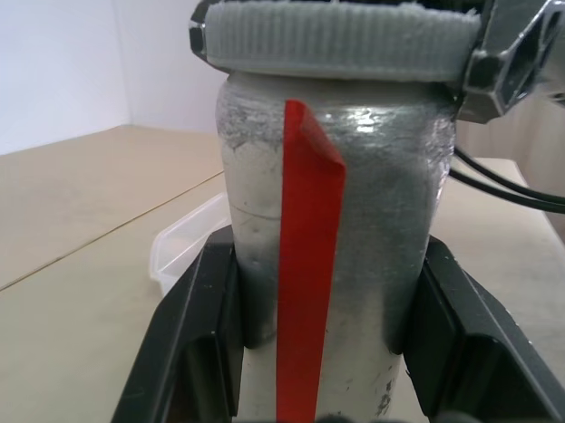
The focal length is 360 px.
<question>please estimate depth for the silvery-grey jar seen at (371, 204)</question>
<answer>5.9 cm.</answer>
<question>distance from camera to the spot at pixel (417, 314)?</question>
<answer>7.3 cm.</answer>
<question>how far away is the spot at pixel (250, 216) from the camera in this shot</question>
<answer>6.5 cm.</answer>
